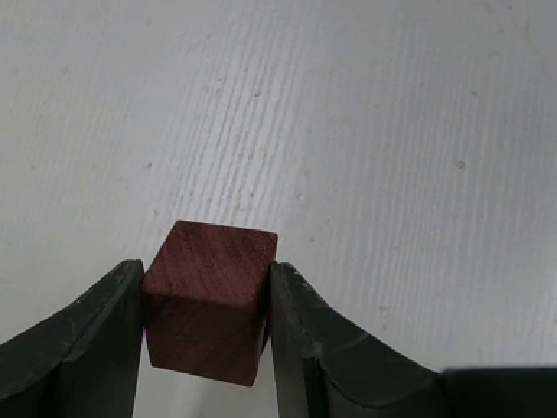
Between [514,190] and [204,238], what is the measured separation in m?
0.145

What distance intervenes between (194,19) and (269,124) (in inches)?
2.44

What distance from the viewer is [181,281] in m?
0.136

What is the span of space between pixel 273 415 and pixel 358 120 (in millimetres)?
126

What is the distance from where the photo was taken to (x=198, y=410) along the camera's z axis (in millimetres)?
219

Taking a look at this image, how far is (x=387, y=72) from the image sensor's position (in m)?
0.249

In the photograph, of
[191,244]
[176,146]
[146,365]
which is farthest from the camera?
[176,146]

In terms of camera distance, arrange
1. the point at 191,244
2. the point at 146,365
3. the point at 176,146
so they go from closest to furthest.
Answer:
the point at 191,244 < the point at 146,365 < the point at 176,146

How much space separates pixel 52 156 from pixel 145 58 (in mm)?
61

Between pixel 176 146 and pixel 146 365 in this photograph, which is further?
pixel 176 146

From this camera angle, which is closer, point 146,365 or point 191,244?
point 191,244

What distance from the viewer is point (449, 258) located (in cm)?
23.1

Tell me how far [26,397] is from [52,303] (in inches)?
7.03

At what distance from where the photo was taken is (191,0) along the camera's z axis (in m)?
0.258

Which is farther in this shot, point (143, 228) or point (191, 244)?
point (143, 228)

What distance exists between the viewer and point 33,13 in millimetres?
257

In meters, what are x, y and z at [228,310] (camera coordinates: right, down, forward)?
(-0.012, 0.024, 0.133)

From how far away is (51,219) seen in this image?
0.772 ft

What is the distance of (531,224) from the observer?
9.23 inches

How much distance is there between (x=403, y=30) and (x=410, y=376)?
0.207 m

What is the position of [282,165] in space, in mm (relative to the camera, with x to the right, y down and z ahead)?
(1, -19, 240)

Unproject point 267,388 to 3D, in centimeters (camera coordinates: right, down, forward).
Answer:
(-0.5, 7.0, 22.0)

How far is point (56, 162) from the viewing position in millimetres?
241
